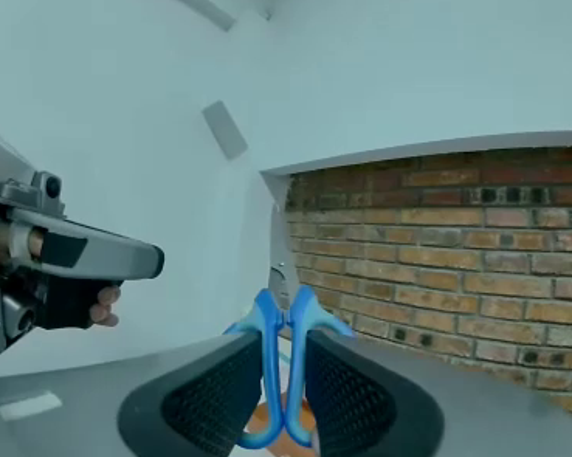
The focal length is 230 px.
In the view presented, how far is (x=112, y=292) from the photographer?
0.158m

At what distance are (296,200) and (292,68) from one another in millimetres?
556

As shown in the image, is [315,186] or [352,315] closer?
[352,315]

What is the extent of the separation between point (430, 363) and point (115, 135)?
92.0 cm

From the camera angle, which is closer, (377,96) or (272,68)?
(377,96)

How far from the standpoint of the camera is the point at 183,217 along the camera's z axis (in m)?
0.814

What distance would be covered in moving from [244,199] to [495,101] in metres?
0.826

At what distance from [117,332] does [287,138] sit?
83.0 cm

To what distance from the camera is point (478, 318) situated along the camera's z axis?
0.495 meters

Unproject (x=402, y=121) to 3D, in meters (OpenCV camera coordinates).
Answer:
(0.313, -0.287, 0.552)

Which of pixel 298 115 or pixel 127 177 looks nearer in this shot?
pixel 127 177

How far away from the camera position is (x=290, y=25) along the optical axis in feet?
2.919

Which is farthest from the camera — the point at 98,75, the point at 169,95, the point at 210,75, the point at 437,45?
the point at 210,75

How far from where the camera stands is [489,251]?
1.640 ft

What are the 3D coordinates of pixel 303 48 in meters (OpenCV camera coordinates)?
(0.070, -0.751, 0.821)

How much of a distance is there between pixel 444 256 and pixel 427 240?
0.216ft

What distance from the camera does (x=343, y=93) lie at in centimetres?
68.2

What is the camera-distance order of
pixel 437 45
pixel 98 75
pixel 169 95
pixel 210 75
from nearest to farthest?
pixel 437 45 → pixel 98 75 → pixel 169 95 → pixel 210 75

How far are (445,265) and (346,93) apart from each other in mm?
608

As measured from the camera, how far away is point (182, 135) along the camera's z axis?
2.634 ft

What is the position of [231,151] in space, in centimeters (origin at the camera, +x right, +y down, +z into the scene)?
(-22.6, -32.0, 92.1)

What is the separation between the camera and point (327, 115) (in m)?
0.714

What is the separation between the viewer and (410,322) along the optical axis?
2.019 ft
